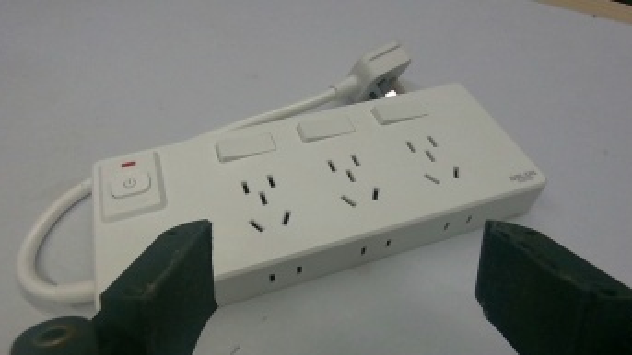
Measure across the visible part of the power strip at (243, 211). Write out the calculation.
Actual span: about 21.1 cm
Edges: (95, 249), (515, 144)
Span in pixels = sqrt((515 - 95)^2 + (249 - 144)^2) = 433 px
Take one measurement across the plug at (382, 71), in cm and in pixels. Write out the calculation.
Actual span: about 4.2 cm
Edges: (348, 87), (410, 59)
Span in pixels = sqrt((410 - 348)^2 + (87 - 59)^2) = 68 px
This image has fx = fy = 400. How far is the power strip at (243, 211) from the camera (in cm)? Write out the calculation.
Distance = focal length * actual span / span in pixels = 400 * 21.1 / 433 = 19.5 cm
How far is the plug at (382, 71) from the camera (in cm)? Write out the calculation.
Distance = focal length * actual span / span in pixels = 400 * 4.2 / 68 = 24.7 cm
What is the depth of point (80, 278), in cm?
19.0
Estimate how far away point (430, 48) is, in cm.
30.7
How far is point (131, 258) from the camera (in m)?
0.170
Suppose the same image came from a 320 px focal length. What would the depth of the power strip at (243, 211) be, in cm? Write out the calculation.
Distance = focal length * actual span / span in pixels = 320 * 21.1 / 433 = 15.6 cm
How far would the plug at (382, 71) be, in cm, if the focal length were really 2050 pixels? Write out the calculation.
Distance = focal length * actual span / span in pixels = 2050 * 4.2 / 68 = 126.6 cm
